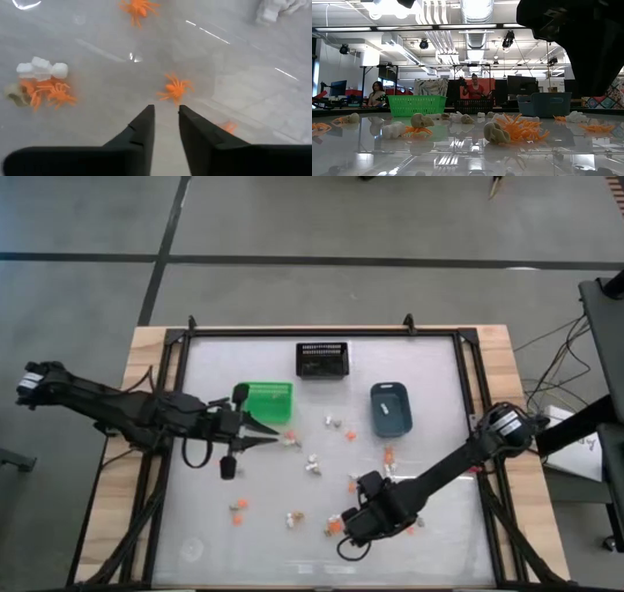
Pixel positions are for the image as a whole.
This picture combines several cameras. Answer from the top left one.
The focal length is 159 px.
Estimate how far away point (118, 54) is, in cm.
14.2
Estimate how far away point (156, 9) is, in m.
0.13
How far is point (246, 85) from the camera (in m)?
0.15
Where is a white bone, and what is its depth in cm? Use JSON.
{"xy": [41, 69], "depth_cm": 12.9}
